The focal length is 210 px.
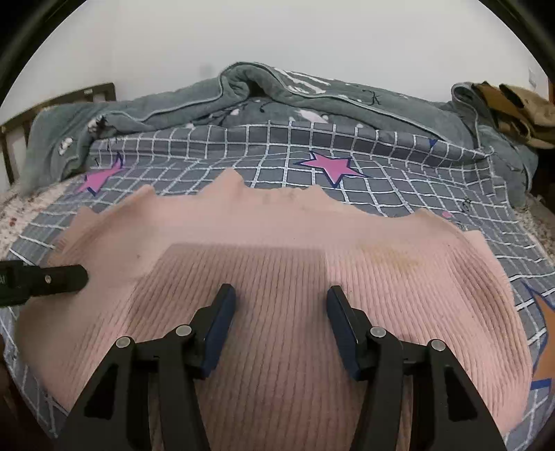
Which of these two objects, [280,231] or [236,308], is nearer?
[236,308]

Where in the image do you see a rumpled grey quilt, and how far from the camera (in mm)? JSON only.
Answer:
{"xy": [277, 101], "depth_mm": 405}

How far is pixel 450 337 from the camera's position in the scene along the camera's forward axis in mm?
84

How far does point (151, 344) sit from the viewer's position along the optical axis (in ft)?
0.208

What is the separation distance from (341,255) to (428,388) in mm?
106

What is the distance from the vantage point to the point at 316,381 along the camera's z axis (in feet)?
0.255

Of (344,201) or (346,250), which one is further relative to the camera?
(344,201)

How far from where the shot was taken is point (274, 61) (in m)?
0.603

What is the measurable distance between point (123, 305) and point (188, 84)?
96.1 centimetres

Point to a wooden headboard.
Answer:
(73,97)

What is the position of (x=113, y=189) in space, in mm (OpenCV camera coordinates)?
(-287, -80, 277)

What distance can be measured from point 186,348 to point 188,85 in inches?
39.41

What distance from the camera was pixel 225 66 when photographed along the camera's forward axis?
2.072 feet

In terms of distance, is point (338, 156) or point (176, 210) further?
point (338, 156)

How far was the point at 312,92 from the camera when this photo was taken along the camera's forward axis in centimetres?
44.9

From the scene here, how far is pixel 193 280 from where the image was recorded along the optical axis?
0.398ft

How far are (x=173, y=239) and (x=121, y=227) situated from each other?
58mm

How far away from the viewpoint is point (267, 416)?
6.3 centimetres

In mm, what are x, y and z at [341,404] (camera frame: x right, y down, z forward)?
(25, 71, 67)

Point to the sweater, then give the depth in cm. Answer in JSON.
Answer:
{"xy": [277, 250], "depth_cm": 14.6}
